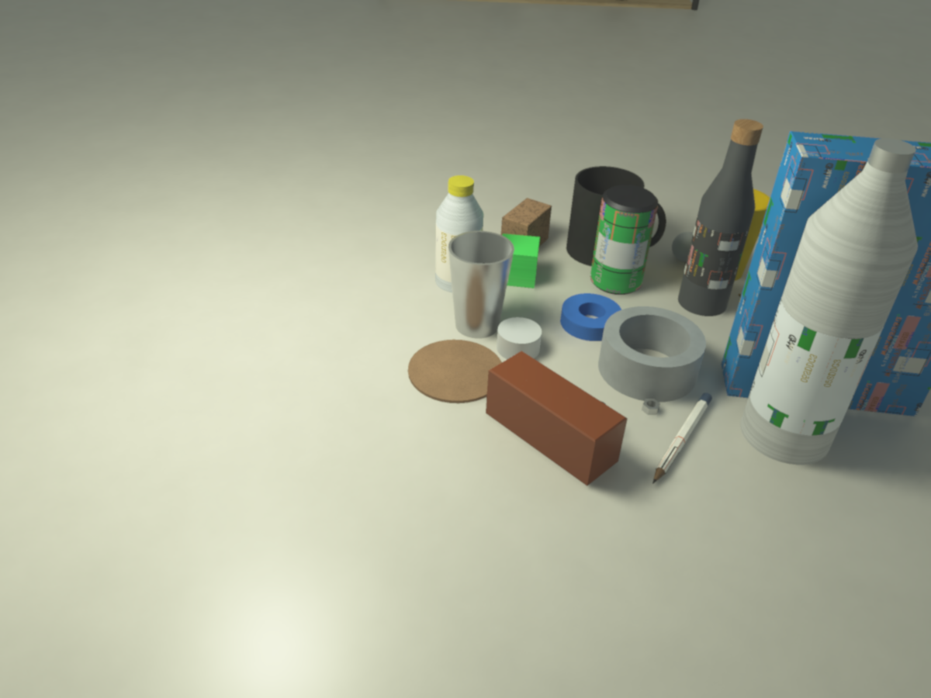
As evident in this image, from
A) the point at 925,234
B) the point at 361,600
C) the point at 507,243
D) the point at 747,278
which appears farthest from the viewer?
the point at 507,243

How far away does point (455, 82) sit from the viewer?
1.577 metres

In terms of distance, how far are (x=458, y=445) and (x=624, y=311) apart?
0.252 m

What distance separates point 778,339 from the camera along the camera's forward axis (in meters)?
0.741

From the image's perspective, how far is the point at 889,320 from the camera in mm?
786

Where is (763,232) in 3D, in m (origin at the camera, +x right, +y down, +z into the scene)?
(0.292, -0.114, 0.793)

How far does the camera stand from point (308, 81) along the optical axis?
61.14 inches

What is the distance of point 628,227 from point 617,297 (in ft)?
0.321

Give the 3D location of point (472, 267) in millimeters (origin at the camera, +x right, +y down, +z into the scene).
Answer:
(8, -86, 863)

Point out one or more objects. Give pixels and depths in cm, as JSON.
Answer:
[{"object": "block", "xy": [524, 260], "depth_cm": 99.6}, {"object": "cup", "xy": [479, 281], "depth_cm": 87.4}]

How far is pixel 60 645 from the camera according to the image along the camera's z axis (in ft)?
2.012

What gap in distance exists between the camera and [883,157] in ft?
2.065

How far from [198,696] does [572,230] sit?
709 mm

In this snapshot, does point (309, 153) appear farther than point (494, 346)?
Yes

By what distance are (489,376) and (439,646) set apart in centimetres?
27.1

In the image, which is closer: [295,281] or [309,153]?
[295,281]

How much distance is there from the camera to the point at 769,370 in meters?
0.762

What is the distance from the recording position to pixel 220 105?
1.448 metres
